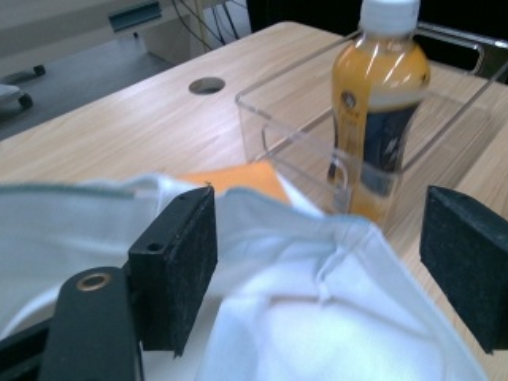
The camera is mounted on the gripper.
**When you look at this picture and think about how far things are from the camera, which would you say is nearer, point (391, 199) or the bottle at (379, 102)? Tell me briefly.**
I'd say the bottle at (379, 102).

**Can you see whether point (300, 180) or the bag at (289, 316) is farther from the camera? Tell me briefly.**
That would be point (300, 180).

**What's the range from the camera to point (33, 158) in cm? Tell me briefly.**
Estimated at 39.0 centimeters.

